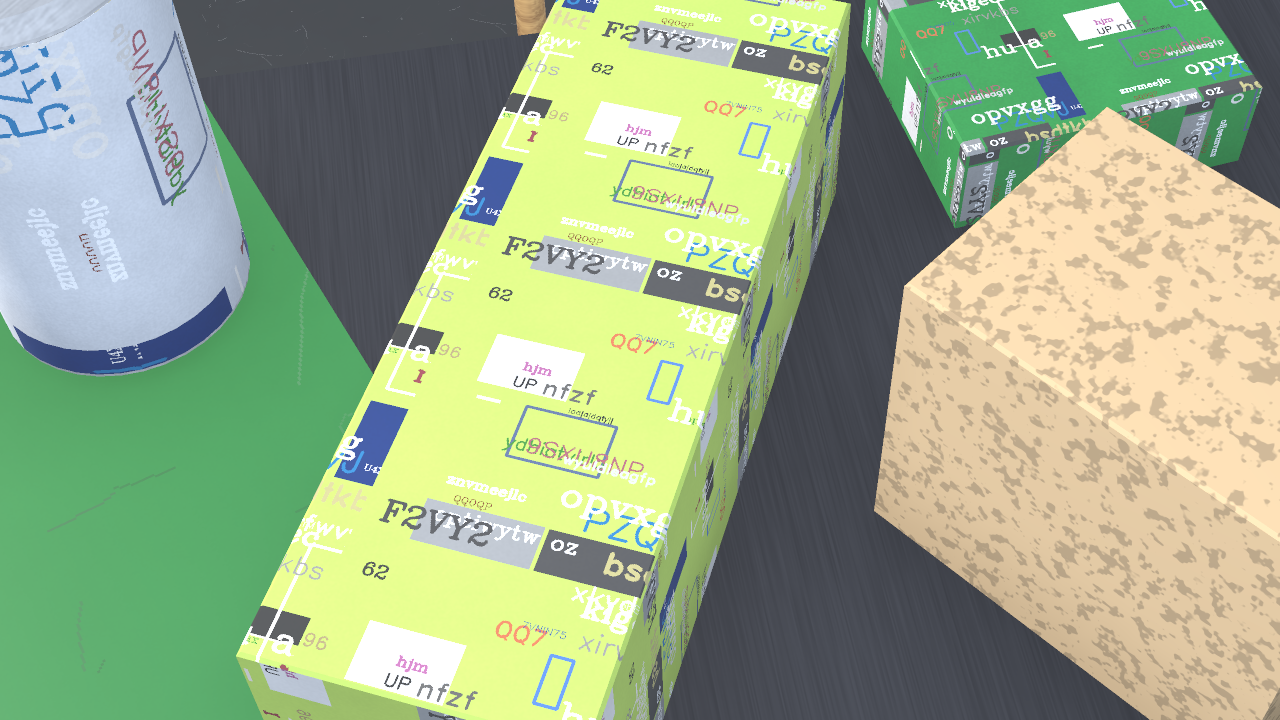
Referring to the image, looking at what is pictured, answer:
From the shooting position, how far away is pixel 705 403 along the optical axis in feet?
1.249

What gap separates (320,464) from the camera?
18.11 inches

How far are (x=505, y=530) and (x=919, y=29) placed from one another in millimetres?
215

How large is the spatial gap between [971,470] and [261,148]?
23.6cm

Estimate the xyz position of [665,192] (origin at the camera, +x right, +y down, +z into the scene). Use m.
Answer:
(0.006, -0.038, 0.416)

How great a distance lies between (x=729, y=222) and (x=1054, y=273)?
7.4 cm

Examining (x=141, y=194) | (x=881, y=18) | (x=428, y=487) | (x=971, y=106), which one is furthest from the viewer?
(x=881, y=18)

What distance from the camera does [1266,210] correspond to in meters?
0.386

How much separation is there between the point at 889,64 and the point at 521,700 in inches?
9.86

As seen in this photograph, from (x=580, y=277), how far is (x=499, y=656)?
0.306ft

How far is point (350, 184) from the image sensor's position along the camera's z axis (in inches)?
20.37

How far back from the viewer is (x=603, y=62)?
1.451 ft

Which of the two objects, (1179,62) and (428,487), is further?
(1179,62)

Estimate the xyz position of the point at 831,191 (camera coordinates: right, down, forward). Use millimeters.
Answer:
(52, -46, 499)

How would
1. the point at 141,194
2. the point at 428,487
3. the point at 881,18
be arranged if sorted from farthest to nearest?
the point at 881,18, the point at 141,194, the point at 428,487

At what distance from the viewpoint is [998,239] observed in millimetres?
383

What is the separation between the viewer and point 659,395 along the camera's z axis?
15.05 inches

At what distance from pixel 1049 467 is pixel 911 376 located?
36mm

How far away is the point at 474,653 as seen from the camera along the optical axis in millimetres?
347

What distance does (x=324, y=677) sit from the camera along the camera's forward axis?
0.346 meters

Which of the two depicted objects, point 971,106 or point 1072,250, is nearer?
point 1072,250

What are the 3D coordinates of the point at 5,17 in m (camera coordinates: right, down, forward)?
(-0.132, -0.071, 0.383)

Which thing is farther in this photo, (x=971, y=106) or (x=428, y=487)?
(x=971, y=106)
